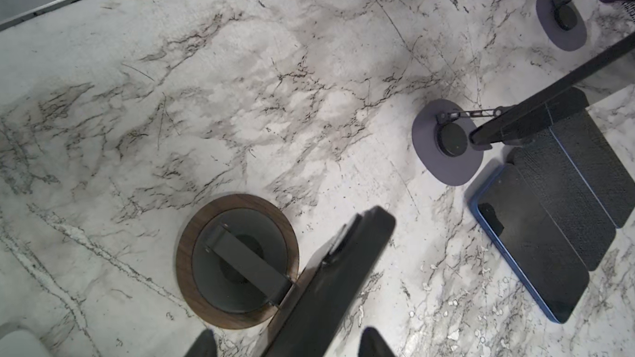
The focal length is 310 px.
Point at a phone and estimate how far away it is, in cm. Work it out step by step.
Position in the image: (514, 219)
Endpoints: (487, 181), (576, 304)
Span in pixels = sqrt((576 - 487)^2 + (304 - 181)^2) = 152 px
True span: about 14.8 cm
Distance from the camera = focal length * true span / span in pixels = 310 * 14.8 / 152 = 30.2 cm
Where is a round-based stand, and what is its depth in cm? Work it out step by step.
Position in the image: (450, 158)
Endpoints: (419, 112), (475, 172)
Span in pixels = sqrt((475 - 419)^2 + (172 - 112)^2) = 82 px
True span: about 8.2 cm
Distance from the camera = focal length * true span / span in pixels = 310 * 8.2 / 82 = 31.0 cm
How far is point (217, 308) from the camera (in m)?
0.221
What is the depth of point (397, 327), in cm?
26.3
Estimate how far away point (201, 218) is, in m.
0.232
